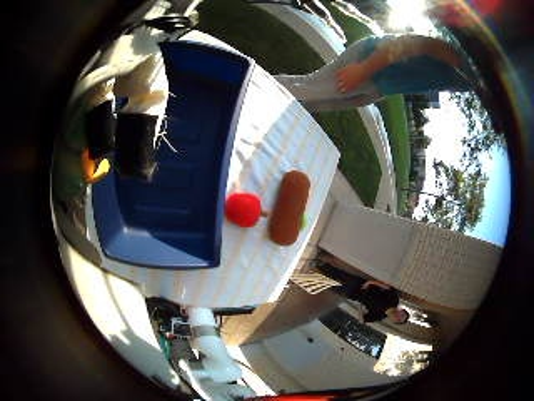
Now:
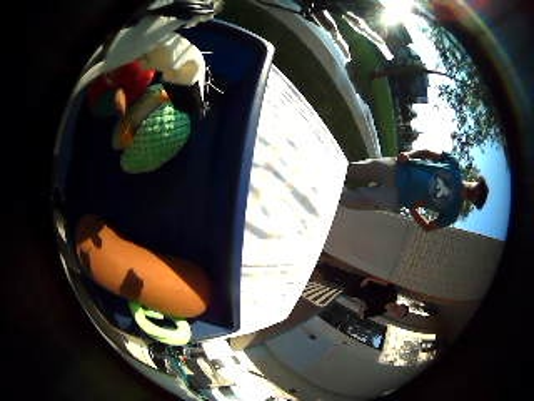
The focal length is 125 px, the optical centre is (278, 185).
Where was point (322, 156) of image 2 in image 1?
[309, 143]
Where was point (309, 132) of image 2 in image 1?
[296, 123]
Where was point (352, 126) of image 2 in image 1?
[361, 128]
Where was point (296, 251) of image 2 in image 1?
hidden
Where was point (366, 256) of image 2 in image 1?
[367, 258]
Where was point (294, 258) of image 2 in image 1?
hidden
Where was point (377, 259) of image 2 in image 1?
[378, 262]
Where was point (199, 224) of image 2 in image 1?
[203, 178]
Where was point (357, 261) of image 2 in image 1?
[358, 262]
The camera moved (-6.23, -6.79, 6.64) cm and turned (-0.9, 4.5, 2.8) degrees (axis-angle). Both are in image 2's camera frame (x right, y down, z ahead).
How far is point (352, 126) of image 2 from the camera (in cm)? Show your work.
In image 1: (361, 128)
Lens distortion: too large to triangulate
Depth: about 220.9 cm
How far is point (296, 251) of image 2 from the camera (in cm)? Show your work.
In image 1: hidden, so can't triangulate
Depth: about 32.5 cm
